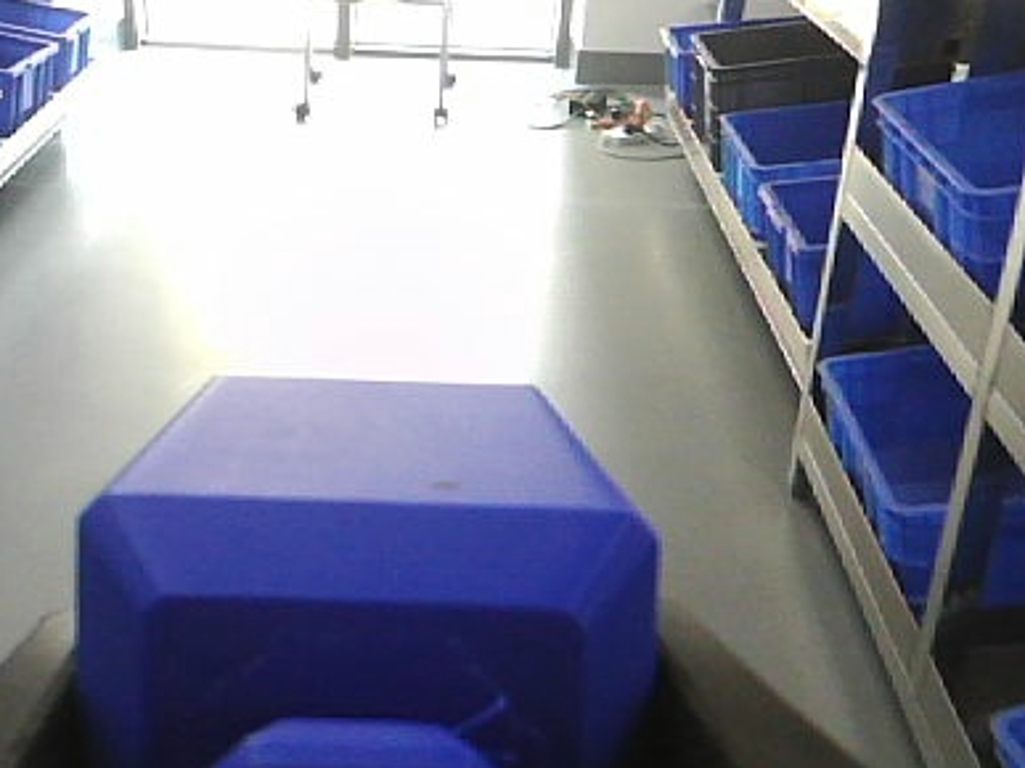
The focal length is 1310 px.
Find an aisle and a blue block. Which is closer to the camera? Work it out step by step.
Aisle: at (192, 237), depth ~ 321.2 cm
Blue block: at (382, 552), depth ~ 9.5 cm
Comparison: 9.5 < 321.2
Closer: blue block
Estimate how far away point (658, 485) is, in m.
2.127
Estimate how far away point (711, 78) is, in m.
2.930
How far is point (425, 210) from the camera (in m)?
3.411
